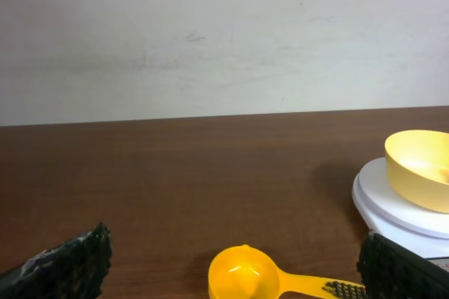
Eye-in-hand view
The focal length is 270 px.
Q: Cutting the print down the middle and keeping only the right piece, would you still have most of the yellow bowl located at column 445, row 169?
A: yes
Q: Which way should the camera pan to push the yellow bowl located at column 445, row 169 further from the centre of the view, left or right?
A: left
